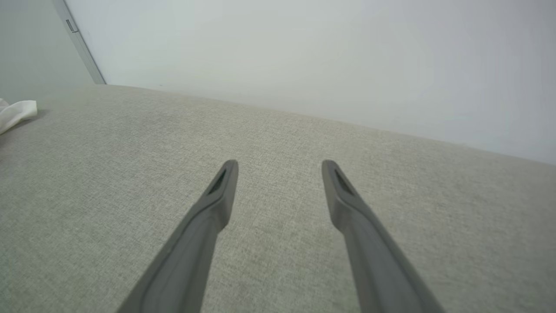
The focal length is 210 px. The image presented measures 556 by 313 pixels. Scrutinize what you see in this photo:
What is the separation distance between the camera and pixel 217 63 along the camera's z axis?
508mm

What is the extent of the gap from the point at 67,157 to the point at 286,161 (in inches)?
9.92

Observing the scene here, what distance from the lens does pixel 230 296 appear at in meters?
0.127

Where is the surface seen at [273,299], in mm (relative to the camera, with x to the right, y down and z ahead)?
(-2, 87, 125)

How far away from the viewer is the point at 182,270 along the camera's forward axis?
6.0 cm

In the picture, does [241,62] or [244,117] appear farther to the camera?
[241,62]

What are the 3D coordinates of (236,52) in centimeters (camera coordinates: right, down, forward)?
(-9.0, -22.6, 47.2)

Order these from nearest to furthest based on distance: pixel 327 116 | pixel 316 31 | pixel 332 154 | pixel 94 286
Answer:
pixel 94 286, pixel 332 154, pixel 316 31, pixel 327 116

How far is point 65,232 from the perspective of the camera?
0.161m

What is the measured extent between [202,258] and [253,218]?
0.341ft

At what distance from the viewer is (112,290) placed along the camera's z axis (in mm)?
130

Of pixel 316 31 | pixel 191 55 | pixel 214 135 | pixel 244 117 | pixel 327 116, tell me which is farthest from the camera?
pixel 191 55

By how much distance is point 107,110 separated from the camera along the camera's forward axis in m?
0.340

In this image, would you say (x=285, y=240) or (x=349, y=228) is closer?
(x=349, y=228)

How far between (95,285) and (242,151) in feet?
0.528

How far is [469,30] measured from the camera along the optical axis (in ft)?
1.001

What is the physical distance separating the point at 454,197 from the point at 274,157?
6.78 inches

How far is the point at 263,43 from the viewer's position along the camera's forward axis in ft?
1.434

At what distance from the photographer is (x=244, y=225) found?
0.164 metres

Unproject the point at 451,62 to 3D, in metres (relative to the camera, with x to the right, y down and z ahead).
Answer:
(0.286, -0.149, 0.336)

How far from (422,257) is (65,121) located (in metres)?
0.471

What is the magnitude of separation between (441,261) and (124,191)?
0.861 feet

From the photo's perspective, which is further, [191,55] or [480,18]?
[191,55]
